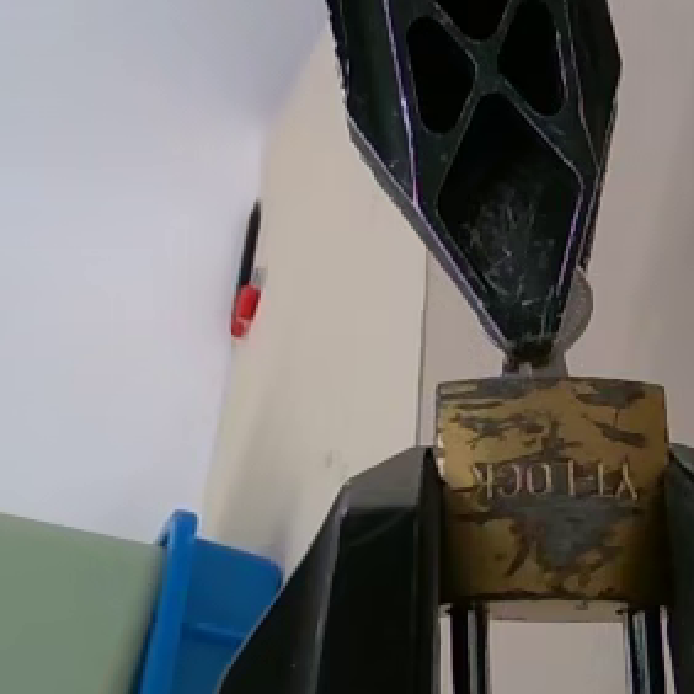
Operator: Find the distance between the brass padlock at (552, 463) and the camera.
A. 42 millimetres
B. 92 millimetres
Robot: B.
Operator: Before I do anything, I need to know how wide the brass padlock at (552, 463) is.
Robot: 20 millimetres.
